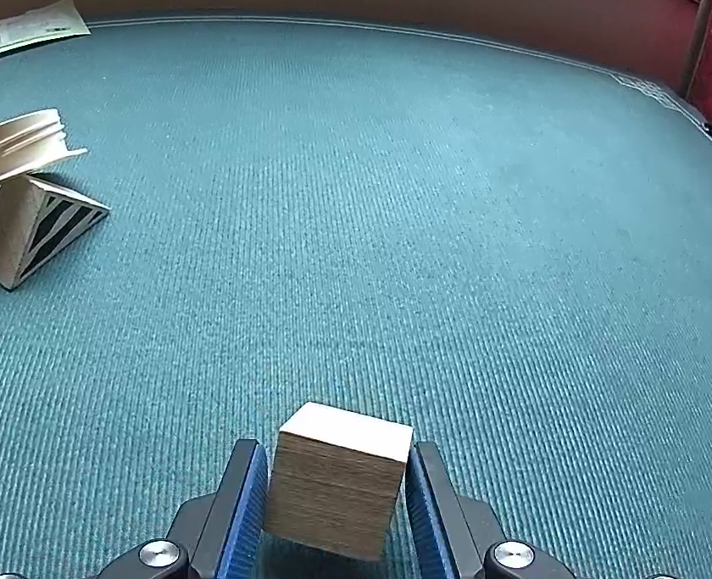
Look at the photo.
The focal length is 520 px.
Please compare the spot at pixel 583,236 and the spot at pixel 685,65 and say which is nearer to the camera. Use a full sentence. The nearer to the camera, of the spot at pixel 583,236 and the spot at pixel 685,65, is the spot at pixel 583,236.
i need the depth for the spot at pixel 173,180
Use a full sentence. The range from the camera to the spot at pixel 173,180 is 22.7 centimetres.
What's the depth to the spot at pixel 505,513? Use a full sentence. In camera coordinates, the spot at pixel 505,513 has a depth of 13.9 centimetres.
